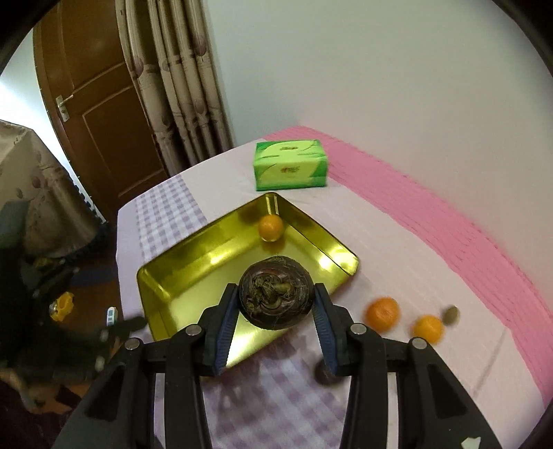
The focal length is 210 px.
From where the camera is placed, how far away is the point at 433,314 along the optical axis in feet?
0.662

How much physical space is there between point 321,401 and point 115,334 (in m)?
0.201

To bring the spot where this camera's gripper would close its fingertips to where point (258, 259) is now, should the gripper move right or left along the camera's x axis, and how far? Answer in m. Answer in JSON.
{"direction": "left", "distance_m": 0.024}

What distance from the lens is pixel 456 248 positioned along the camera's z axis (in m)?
0.255

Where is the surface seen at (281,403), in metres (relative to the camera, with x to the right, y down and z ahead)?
(0.008, 0.173, 0.167)

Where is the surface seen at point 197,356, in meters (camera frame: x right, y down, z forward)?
(-0.029, 0.046, 0.066)

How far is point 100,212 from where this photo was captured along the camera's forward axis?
109.7 centimetres

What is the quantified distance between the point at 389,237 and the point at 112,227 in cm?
159.2

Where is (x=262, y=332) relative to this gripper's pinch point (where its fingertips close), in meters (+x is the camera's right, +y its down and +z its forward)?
(-0.014, 0.076, 0.097)

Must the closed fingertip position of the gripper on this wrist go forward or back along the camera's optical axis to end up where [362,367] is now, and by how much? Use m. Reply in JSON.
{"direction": "back", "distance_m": 0.073}

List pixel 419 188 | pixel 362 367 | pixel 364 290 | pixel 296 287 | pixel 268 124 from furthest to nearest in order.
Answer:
pixel 268 124, pixel 419 188, pixel 364 290, pixel 296 287, pixel 362 367

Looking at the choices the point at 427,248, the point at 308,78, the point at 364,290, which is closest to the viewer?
the point at 364,290

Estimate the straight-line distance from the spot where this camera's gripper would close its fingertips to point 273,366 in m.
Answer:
0.126

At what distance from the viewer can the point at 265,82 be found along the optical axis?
2.048ft

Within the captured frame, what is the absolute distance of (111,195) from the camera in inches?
43.18

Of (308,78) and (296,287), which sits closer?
(296,287)

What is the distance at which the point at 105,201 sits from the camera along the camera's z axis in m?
1.090

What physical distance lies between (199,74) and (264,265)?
1210 millimetres

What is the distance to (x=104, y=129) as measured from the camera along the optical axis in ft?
2.739

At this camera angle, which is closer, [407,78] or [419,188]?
[407,78]

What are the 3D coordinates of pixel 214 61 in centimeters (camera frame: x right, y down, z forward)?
(-31.9, -91.9, 82.2)

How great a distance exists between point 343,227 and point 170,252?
256mm

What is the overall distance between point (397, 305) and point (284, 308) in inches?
6.57

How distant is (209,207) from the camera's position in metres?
0.382

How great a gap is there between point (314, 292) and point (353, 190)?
1.021 feet

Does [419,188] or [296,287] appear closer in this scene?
[296,287]

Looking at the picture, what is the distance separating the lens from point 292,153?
359mm
